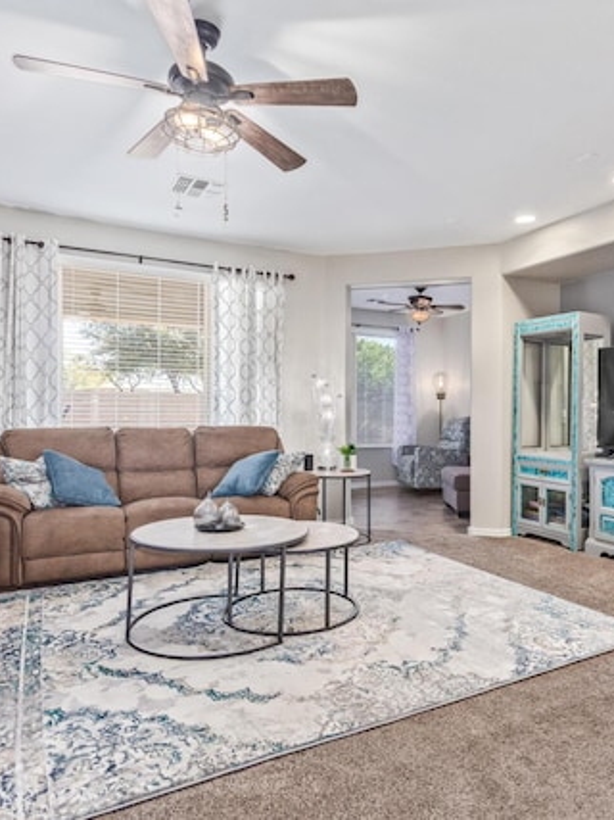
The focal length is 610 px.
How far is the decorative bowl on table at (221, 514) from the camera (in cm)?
318.5
